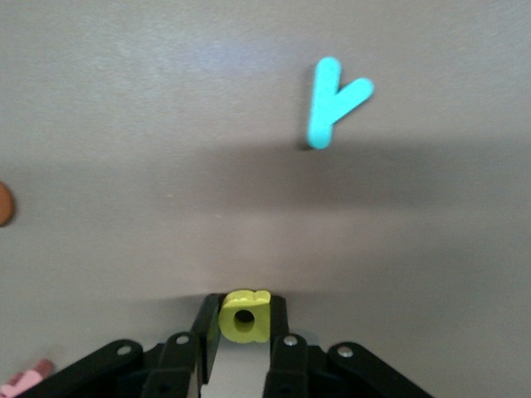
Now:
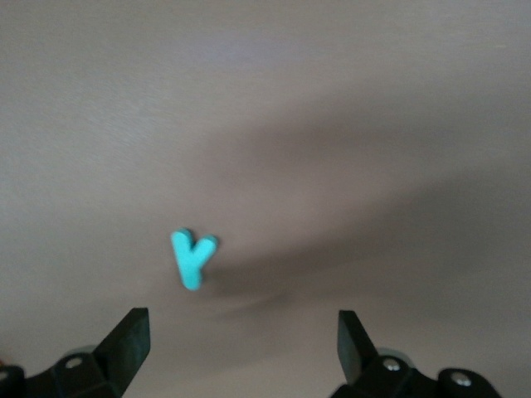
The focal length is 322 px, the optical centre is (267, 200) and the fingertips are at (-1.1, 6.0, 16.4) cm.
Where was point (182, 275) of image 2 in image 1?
[309, 121]
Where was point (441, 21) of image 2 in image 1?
out of view
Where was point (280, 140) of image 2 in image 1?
out of view
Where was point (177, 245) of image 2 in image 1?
[322, 78]
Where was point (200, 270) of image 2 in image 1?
[333, 125]
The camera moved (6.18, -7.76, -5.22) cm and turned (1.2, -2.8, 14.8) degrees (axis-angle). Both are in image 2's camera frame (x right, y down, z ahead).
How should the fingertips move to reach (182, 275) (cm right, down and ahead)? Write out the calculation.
Same point in image 1: (309, 121)
Lens distortion: small
Corrected for the turn = (309, 121) rotated by (-1.2, 2.8, -14.8) degrees = (304, 117)
Disparity in y = 117 − 275 = -158 px
Pixels from centre = 117 − 200 = -83 px
Depth = (focal length × move down − pixels from centre × move ahead) / disparity = (322 × (-7.76) − (-83) × (-5.22)) / (-158) = (-2498.72 − 433.26) / (-158) = -2931.98 / (-158) = 18.6 cm
Right of the camera = (x − centre x) × depth / focal length = (182 − 267) × 18.6 / 322 = -4.9 cm
Down from the camera = (y − centre y) × depth / focal length = (275 − 200) × 18.6 / 322 = 4.3 cm
From the fingertips = (right, down, depth) − fingertips = (-4.9, 4.3, 18.6) − (-1.1, 6.0, 16.4) = (-3.8, -1.7, 2.2) cm
Would the fingertips close on that exact spot? no
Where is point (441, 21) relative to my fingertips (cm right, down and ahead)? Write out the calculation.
Same point in image 1: out of view, so can't triangulate
Depth ≈ 15.6 cm
Right of the camera ≈ 8.6 cm
Down from the camera ≈ -8.8 cm
From the fingertips = (right, down, depth) − fingertips = (8.6, -8.8, 15.6) − (-1.1, 6.0, 16.4) = (9.7, -14.8, -0.8) cm
Would the fingertips close on that exact spot? no
